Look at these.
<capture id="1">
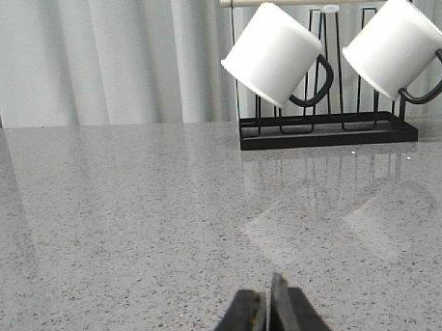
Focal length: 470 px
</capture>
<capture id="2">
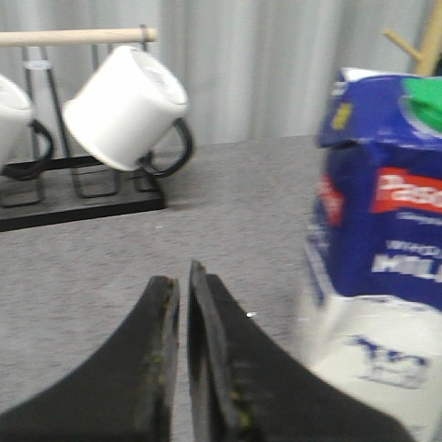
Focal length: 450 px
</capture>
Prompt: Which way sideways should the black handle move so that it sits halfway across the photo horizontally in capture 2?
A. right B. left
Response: A.

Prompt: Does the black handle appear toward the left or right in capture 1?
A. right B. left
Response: A.

